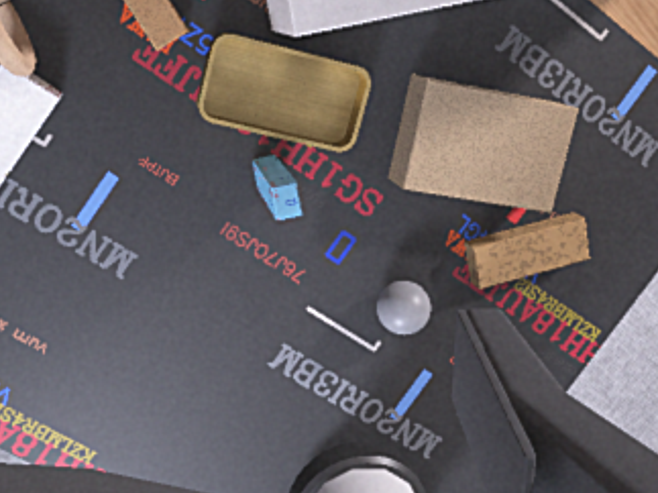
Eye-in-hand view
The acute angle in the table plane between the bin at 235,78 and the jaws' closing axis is 15 deg.
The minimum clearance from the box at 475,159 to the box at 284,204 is 6.5 centimeters.
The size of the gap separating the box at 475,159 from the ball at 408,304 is 5.8 centimeters.
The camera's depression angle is 68 deg.
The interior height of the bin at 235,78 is 1.5 centimeters.
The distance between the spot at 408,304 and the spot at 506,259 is 7.0 centimeters.
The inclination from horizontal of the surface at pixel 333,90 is 0 deg.
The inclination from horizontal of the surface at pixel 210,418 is 0 deg.
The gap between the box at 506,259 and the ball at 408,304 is 3.3 centimeters.
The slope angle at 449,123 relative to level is 0 deg.
